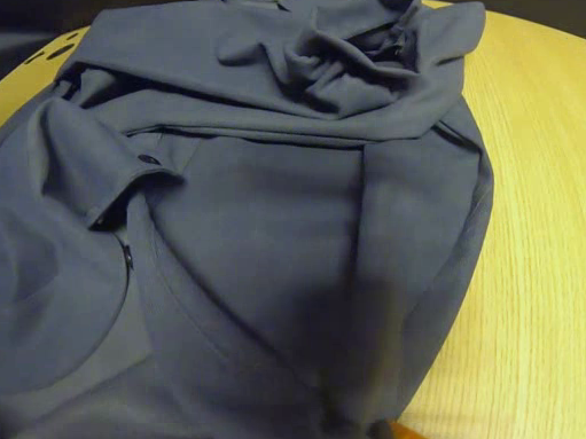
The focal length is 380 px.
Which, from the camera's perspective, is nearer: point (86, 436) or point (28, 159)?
point (86, 436)

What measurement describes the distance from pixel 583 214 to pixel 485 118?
0.108m

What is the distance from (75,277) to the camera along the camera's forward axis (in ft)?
0.563

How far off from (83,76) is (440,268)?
31.6 cm

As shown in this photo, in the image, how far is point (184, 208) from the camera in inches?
7.65

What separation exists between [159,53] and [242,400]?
28.2 centimetres

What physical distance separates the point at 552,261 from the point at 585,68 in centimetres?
35.8

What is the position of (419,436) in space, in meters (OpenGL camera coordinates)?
(0.046, -0.090, -0.109)

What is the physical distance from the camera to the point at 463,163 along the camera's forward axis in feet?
0.656

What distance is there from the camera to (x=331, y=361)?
0.138 metres

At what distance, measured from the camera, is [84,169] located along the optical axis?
0.596 ft

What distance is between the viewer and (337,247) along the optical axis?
0.564 feet

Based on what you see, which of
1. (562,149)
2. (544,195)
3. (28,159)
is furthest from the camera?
(562,149)

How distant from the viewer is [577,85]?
27.9 cm

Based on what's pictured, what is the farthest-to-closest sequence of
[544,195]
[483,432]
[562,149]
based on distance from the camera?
1. [562,149]
2. [544,195]
3. [483,432]

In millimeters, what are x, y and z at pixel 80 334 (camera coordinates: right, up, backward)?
(-108, -59, -154)

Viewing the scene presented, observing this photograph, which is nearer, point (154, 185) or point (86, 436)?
point (86, 436)

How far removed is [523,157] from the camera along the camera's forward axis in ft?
0.696

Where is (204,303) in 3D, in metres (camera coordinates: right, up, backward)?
(-0.040, -0.041, -0.157)

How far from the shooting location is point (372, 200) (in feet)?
0.594

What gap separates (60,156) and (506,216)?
0.258 metres

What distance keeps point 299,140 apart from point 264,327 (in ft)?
0.412

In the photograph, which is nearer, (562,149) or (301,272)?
(301,272)
